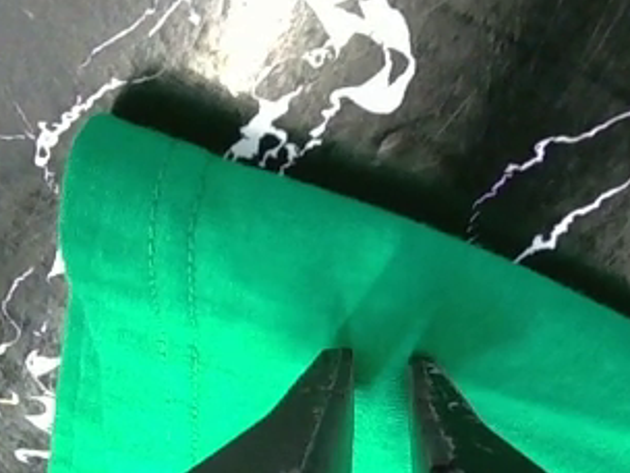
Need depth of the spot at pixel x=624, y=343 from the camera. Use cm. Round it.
About 13cm from the camera.
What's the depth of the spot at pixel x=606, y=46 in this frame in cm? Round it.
11cm or so.
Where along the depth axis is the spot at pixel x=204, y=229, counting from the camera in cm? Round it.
Close to 14cm.
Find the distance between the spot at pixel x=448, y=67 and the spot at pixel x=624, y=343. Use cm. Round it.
Around 5cm.
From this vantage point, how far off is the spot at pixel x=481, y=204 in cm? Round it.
Approximately 13cm.
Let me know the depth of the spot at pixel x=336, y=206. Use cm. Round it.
The depth is 13cm.
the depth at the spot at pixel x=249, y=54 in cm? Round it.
About 12cm.
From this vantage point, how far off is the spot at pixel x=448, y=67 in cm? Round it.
It's about 11cm away.
